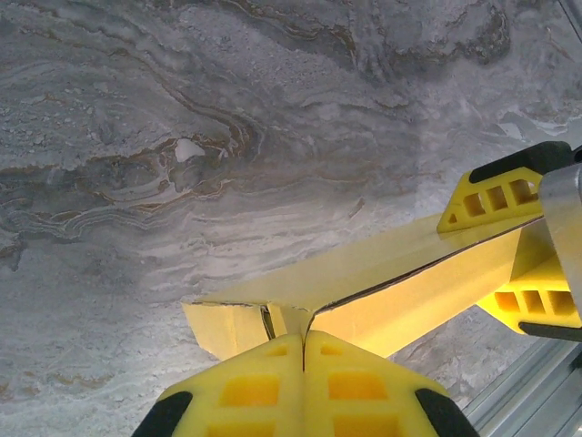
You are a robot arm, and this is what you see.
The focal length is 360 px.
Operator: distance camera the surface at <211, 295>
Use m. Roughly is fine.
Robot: 0.25 m
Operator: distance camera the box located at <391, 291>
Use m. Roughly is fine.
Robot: 0.11 m
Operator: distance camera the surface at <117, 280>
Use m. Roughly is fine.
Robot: 0.24 m
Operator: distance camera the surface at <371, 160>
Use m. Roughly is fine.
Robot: 0.33 m
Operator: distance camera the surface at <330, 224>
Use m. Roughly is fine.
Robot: 0.30 m
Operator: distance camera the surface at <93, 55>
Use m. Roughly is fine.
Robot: 0.26 m
